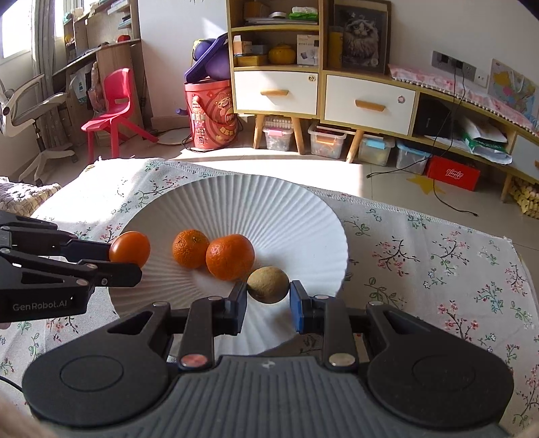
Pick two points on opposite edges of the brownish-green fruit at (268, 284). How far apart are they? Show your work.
True size ≈ 2.2 cm
Edges: (268, 266), (268, 304)
Size in pixels = 304 − 266 = 38 px
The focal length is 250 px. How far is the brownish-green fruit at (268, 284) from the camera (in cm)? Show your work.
Depth = focal length × true size ÷ size in pixels = 250 × 2.2 ÷ 38 = 14.5 cm
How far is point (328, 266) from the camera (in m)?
0.188
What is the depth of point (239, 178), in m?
0.282
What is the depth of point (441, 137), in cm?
82.3
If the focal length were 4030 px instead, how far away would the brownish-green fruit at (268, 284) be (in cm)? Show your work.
Depth = focal length × true size ÷ size in pixels = 4030 × 2.2 ÷ 38 = 233.3 cm
